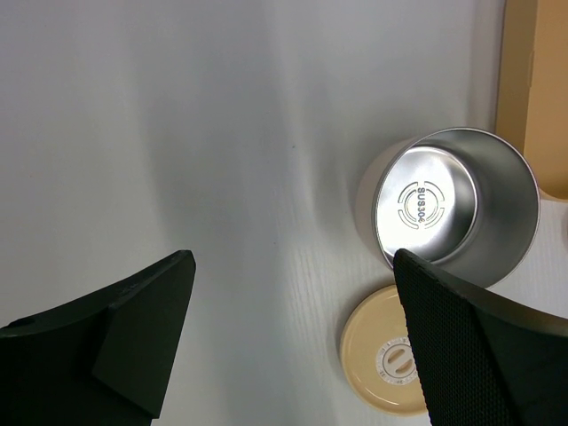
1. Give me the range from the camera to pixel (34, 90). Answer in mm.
265mm
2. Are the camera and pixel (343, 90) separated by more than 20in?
no
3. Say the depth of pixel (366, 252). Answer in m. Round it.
0.29m
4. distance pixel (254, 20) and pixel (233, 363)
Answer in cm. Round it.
28cm
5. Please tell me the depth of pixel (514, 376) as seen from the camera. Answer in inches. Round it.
3in
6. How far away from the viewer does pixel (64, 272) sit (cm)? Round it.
28cm
